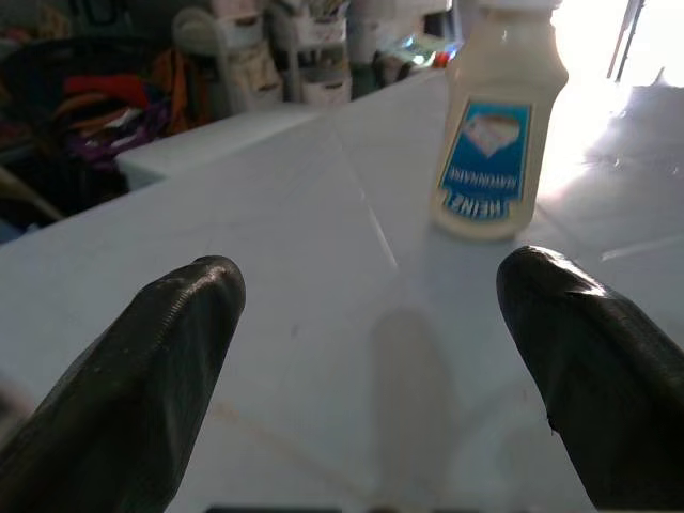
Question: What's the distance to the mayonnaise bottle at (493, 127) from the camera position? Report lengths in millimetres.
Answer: The mayonnaise bottle at (493, 127) lies at roughly 209 mm from the camera.

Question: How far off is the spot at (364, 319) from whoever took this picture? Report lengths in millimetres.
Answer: The camera is separated from the spot at (364, 319) by 213 mm.

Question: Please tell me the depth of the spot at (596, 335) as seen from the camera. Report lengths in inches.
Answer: The spot at (596, 335) is at a depth of 2.6 in.

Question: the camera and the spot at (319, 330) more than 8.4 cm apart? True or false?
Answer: True.

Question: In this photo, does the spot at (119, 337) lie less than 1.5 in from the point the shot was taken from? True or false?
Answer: False.

